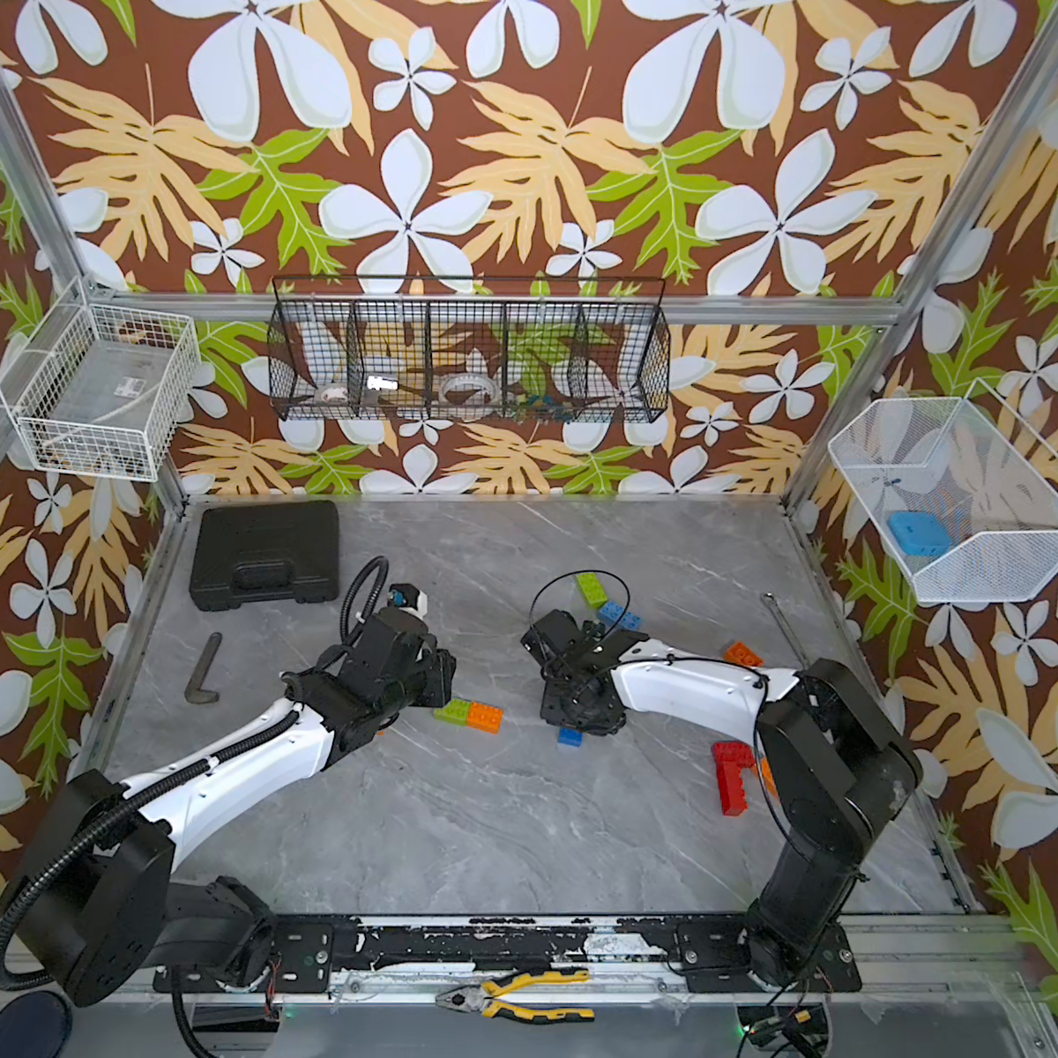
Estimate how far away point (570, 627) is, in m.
0.76
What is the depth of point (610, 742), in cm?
93.1
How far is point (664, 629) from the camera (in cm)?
105.1
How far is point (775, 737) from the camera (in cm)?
48.5
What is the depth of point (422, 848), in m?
0.84
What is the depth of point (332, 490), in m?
1.26
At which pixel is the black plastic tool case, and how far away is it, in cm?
(286, 555), 107.1 cm
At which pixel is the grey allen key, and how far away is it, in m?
(195, 690), 0.972 m
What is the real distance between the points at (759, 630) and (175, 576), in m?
0.99
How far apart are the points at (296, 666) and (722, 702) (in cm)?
66.0
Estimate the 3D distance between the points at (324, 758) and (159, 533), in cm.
80.9
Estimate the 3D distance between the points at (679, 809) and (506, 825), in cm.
23.6
